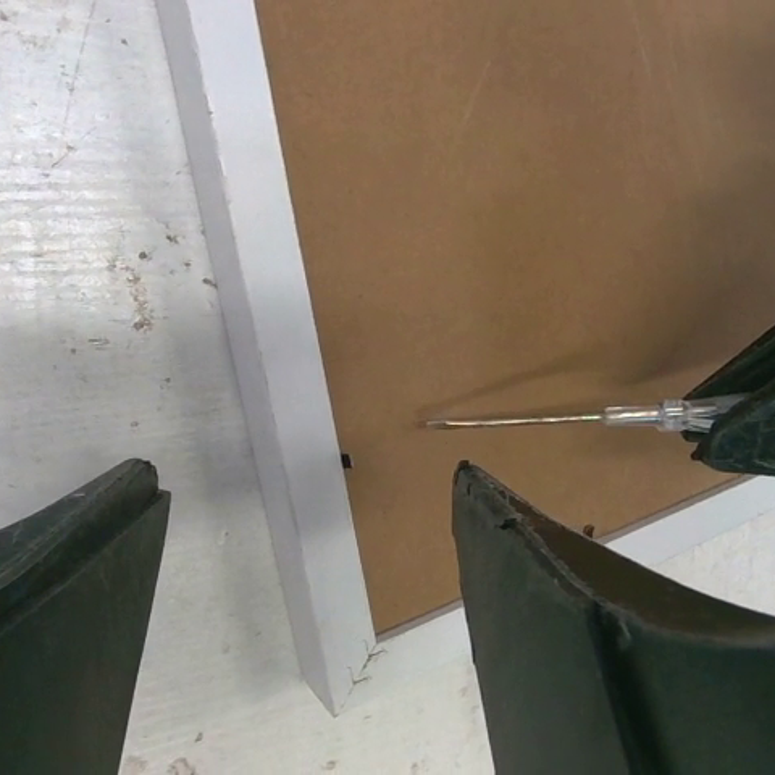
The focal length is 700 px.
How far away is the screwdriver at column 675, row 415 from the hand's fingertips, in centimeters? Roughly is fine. I'd put it at 11 centimetres.
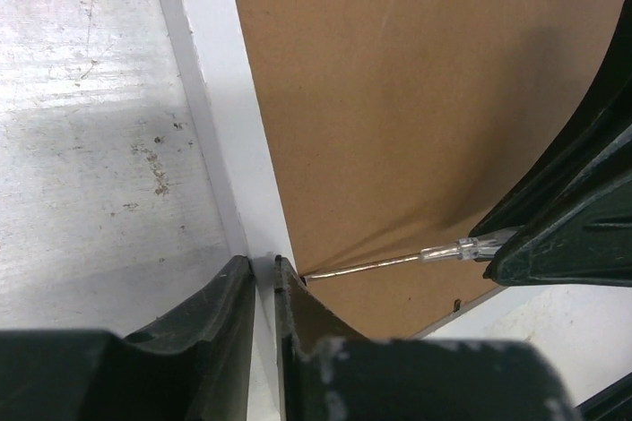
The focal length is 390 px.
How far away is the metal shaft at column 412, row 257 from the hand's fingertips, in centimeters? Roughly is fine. I'd put it at 10 centimetres.
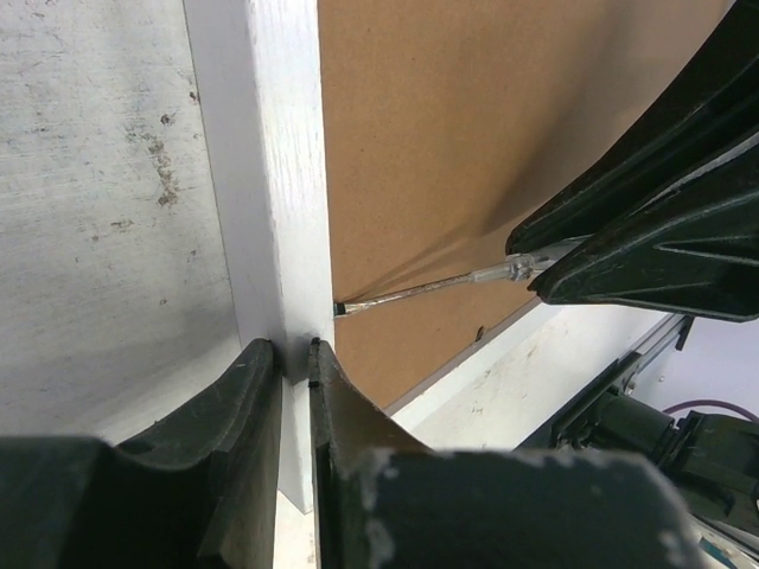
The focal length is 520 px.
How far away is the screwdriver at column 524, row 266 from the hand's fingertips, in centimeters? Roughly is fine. I'd put it at 10 centimetres.
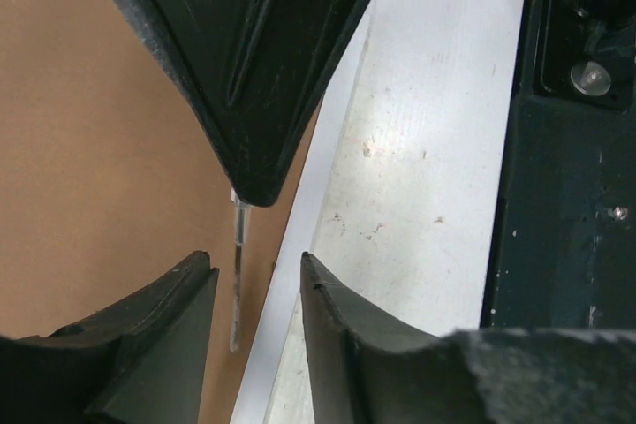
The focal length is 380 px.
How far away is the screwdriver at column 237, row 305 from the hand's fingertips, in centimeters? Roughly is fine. I'd put it at 8 centimetres.
